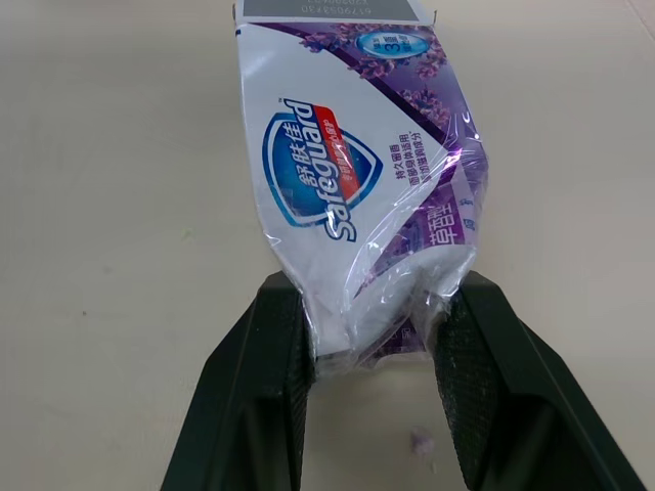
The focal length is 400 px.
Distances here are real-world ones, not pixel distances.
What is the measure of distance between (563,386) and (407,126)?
65mm

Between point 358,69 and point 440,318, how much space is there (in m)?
0.07

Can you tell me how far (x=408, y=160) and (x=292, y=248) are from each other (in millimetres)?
34

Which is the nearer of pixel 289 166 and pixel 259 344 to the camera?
pixel 259 344

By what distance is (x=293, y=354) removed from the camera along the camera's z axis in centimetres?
6.3

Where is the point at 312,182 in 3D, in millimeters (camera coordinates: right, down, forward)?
(-4, -14, 90)

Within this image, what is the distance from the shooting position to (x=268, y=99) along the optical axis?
0.333ft

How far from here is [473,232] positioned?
0.09 meters

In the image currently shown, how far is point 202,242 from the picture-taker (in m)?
0.11

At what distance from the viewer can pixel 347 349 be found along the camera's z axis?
76 mm

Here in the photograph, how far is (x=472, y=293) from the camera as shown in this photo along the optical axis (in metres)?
0.07

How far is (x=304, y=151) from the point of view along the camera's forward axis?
0.09 meters

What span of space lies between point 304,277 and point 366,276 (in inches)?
0.49

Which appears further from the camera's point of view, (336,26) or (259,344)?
(336,26)

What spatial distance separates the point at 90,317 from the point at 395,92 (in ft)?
0.33

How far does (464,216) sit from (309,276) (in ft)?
0.12

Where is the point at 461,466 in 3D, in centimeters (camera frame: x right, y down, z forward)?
(2.5, 4.2, 7.5)

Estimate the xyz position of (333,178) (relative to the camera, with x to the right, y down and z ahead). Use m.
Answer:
(0.001, -0.015, 0.090)

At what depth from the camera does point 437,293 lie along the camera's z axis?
0.08 metres

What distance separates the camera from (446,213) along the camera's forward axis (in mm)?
85
